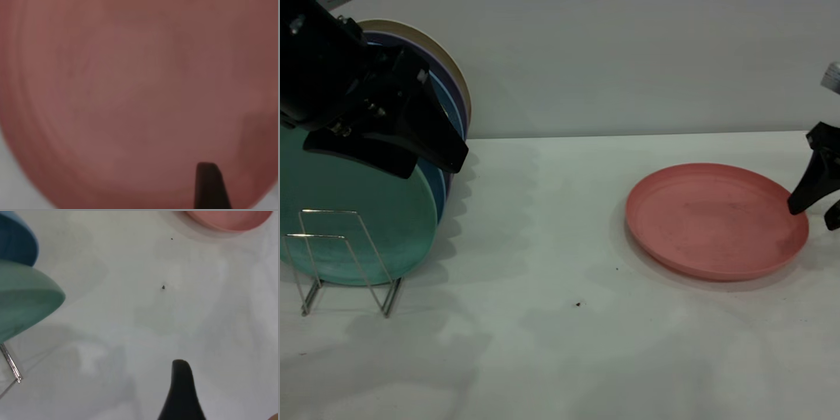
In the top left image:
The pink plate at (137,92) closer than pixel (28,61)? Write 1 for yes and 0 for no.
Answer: 1
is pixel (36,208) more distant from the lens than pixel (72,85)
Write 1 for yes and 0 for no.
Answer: 1
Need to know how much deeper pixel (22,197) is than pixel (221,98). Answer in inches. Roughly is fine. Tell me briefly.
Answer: Looks like 4 inches.
